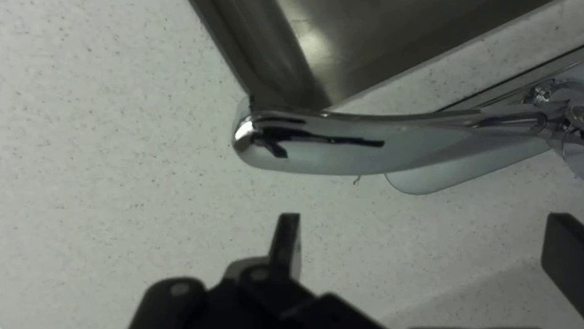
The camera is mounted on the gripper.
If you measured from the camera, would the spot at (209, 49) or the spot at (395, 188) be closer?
The spot at (209, 49)
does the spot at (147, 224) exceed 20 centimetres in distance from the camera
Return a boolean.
True
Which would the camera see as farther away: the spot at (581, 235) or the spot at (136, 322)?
The spot at (581, 235)
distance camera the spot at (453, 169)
32.4 centimetres
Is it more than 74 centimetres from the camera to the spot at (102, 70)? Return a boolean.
False
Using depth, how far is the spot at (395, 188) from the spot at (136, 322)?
27.1 centimetres
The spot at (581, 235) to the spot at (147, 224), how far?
31.0 centimetres
